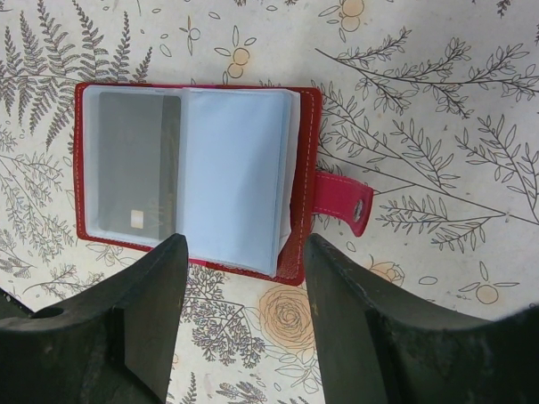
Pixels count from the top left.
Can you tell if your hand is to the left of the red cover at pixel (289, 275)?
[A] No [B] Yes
[B]
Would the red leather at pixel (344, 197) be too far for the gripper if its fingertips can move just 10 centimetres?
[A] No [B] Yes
[A]
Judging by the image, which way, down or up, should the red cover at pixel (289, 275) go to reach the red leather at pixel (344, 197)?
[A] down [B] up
[B]
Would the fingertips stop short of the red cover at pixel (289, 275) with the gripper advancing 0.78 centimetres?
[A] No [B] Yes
[B]
